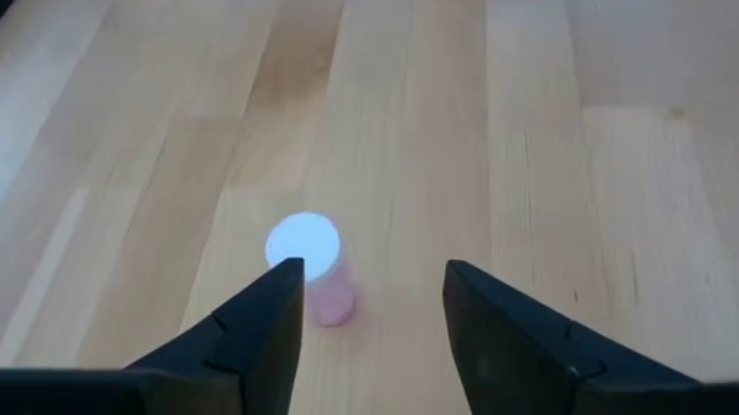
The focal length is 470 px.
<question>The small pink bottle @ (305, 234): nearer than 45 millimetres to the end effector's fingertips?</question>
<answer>No.</answer>
